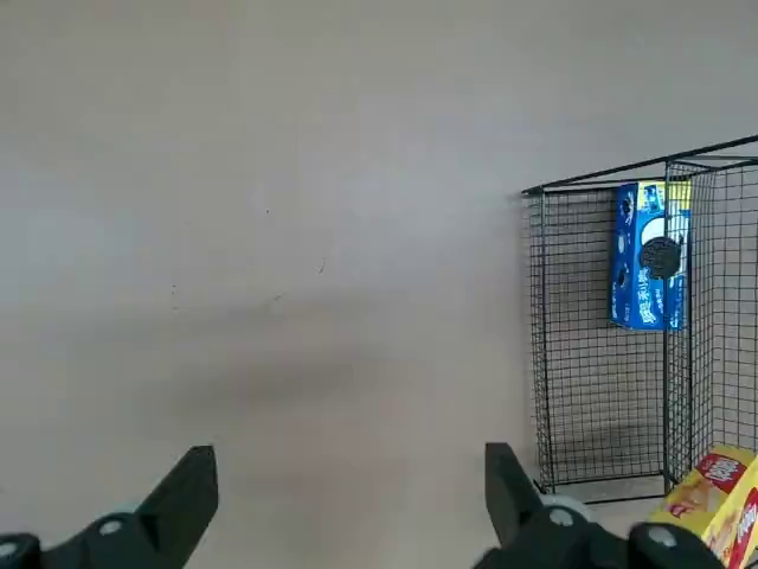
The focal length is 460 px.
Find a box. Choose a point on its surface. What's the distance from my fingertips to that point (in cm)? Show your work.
Where the fingertips would meet: at (355, 447), depth ≈ 15.6 cm
Box: at (648, 257), depth ≈ 52.9 cm
Forward = object depth − fingertip depth = 52.9 − 15.6 = 37.3 cm
Right of the fingertips ≈ 32.0 cm
Down from the fingertips ≈ -8.8 cm
Distance = √(forward² + right² + down²) = √(37.3² + 32.0² + (-8.8)²) = 49.9 cm
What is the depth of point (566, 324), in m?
0.60
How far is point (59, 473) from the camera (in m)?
0.61
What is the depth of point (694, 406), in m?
0.61
